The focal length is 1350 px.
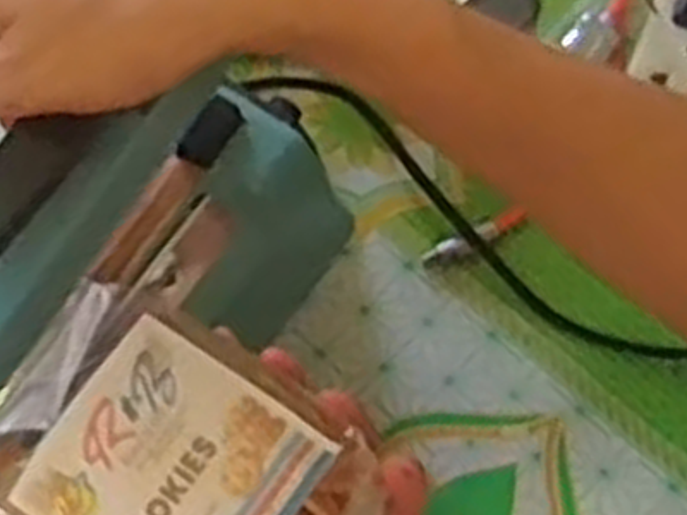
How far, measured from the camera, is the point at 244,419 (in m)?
0.393

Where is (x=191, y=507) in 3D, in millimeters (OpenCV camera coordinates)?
(-43, 71, 386)

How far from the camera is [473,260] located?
542mm

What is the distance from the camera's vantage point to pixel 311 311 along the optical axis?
543 mm

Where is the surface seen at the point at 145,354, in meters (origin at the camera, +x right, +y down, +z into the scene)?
(-0.059, 0.029, 0.402)

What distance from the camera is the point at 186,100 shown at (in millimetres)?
420

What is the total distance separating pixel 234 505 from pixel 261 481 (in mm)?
10

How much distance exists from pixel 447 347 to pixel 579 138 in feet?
0.600

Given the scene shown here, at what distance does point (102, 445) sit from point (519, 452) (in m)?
0.186

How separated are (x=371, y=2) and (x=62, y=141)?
0.103 metres

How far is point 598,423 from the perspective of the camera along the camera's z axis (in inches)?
20.52

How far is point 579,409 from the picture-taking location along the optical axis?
0.523 m

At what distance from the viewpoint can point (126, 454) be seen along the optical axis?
1.282 feet

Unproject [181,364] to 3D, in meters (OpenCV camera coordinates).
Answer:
(-0.048, 0.032, 0.400)

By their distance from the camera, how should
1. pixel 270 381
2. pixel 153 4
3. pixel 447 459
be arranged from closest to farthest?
pixel 153 4
pixel 270 381
pixel 447 459

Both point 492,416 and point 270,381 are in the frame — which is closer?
point 270,381

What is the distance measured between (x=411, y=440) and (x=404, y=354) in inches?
1.37

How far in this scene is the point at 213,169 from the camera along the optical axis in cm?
47.4

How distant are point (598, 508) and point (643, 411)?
4.2 centimetres

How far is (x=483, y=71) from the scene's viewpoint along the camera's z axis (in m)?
0.356

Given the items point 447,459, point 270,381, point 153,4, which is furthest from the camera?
point 447,459

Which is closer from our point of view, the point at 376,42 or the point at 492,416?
the point at 376,42
